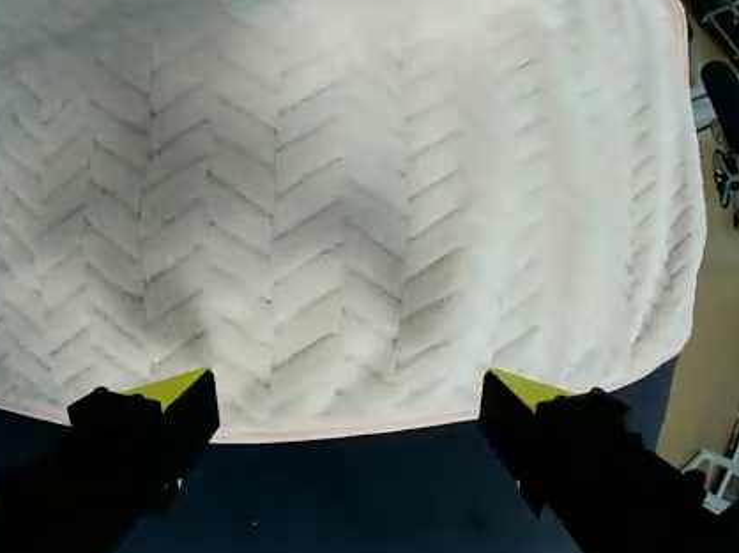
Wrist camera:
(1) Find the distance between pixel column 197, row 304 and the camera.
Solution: 131 millimetres.
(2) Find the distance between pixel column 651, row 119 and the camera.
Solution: 179 millimetres.
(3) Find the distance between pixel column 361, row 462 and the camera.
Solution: 157 millimetres.
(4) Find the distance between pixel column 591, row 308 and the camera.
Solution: 175 millimetres.
